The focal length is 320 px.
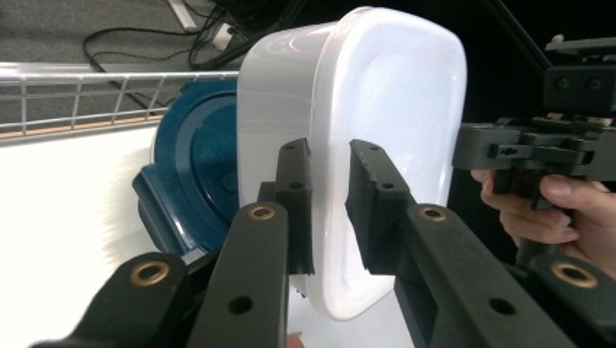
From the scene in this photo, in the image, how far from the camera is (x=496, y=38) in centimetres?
112.4

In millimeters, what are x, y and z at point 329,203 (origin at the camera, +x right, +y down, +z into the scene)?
(7, 10, 107)

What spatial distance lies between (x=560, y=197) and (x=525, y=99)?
1156 mm

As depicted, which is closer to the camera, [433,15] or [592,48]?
[592,48]

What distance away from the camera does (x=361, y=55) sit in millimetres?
109

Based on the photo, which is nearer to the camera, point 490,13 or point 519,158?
point 519,158

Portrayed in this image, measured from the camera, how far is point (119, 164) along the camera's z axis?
223 millimetres

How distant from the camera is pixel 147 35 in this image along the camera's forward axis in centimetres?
149.9

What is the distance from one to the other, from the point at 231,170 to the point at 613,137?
22.6 cm

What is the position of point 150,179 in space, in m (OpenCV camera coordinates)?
(-0.080, 0.002, 0.159)

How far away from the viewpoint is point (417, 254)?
0.215 feet

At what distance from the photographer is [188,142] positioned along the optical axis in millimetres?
183

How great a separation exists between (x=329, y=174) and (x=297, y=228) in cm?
3.1

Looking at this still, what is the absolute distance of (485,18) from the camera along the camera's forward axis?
112.2 cm

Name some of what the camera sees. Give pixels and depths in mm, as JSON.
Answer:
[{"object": "tub", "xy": [192, 166], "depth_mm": 177}]

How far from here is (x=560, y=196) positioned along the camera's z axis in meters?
0.196

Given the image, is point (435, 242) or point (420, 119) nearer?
point (435, 242)

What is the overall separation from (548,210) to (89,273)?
30.0cm
